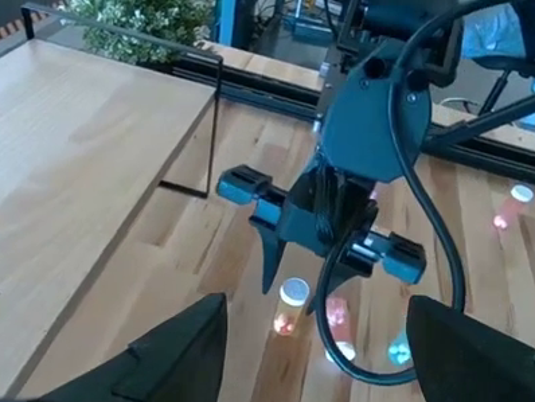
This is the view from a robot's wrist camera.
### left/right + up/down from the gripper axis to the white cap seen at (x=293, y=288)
Left 5 mm / down 120 mm

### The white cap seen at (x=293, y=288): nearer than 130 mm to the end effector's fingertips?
No

